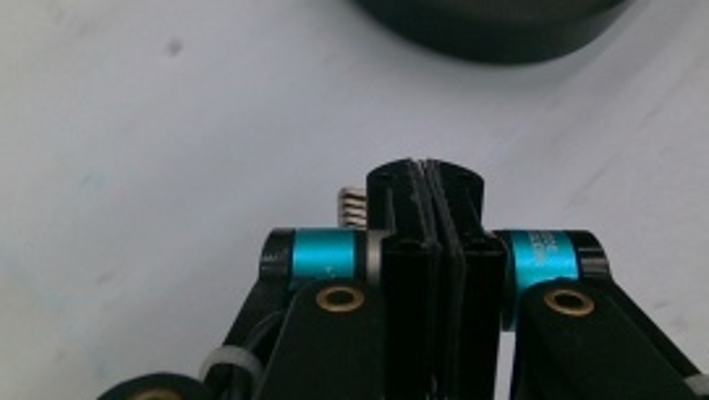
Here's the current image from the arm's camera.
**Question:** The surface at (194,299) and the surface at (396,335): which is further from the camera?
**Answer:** The surface at (194,299)

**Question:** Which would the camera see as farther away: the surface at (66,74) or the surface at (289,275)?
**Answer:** The surface at (66,74)

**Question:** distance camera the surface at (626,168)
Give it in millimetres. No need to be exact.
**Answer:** 219 mm

